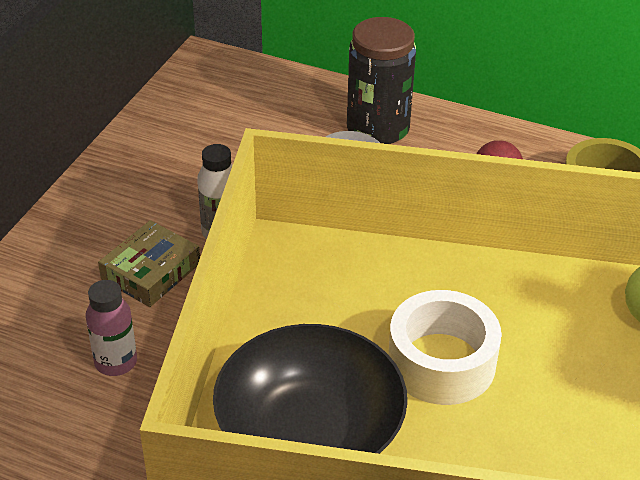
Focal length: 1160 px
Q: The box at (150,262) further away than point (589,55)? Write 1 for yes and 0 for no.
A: 0
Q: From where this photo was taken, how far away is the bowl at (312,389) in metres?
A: 1.1
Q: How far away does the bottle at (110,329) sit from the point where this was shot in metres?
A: 1.1
